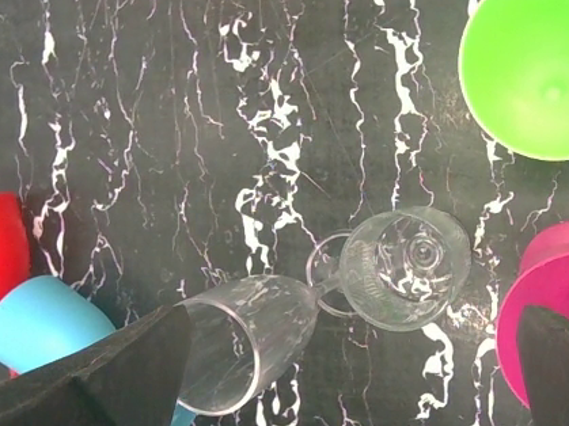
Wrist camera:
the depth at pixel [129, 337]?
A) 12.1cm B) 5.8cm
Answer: A) 12.1cm
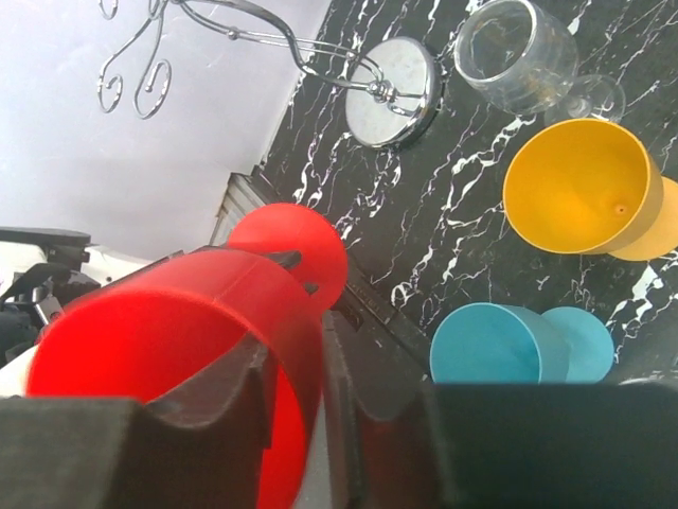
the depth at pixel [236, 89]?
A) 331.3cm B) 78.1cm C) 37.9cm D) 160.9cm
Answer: B) 78.1cm
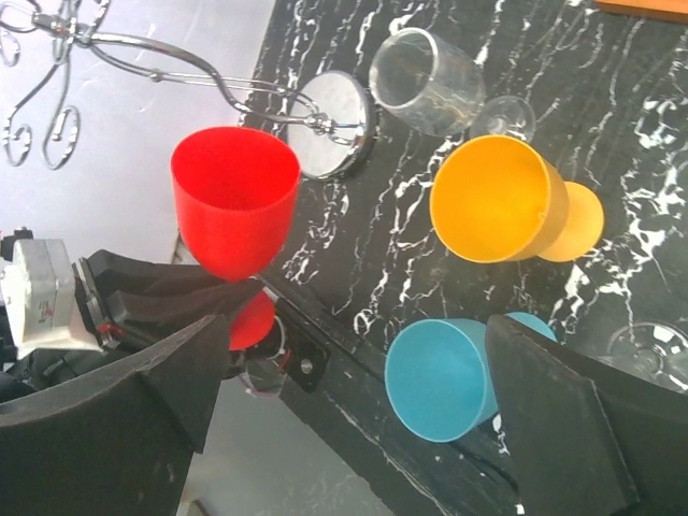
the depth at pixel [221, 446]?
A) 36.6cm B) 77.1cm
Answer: B) 77.1cm
